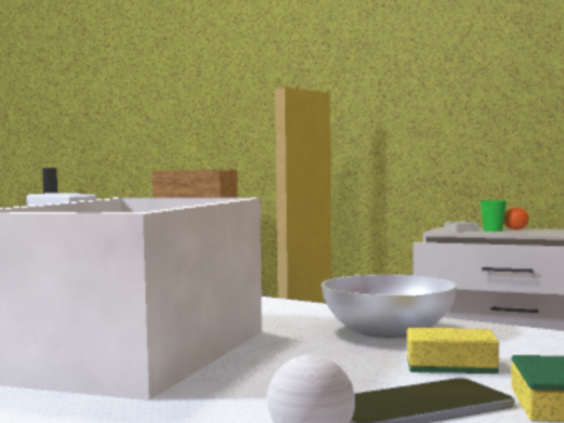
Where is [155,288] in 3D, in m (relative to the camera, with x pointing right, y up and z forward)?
(-0.116, -0.071, 0.703)

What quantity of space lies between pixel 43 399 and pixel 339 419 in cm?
29.7

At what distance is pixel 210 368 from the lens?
800 millimetres

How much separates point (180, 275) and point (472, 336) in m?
0.30

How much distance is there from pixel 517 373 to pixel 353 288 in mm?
370

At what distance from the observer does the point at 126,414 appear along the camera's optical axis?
653 millimetres

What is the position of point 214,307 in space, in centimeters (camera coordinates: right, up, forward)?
(-7.3, -10.5, 83.2)

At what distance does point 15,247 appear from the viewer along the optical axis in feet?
2.39

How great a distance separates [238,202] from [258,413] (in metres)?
0.31

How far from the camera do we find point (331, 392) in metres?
0.55

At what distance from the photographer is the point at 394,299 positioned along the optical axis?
0.88 meters

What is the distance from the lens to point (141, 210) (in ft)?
3.32

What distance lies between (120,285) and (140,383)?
0.09 metres

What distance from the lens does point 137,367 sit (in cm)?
69.4

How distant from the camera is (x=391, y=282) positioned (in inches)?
41.01

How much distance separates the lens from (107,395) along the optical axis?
706mm

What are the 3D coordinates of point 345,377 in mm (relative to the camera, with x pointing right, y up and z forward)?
(47, -124, 571)
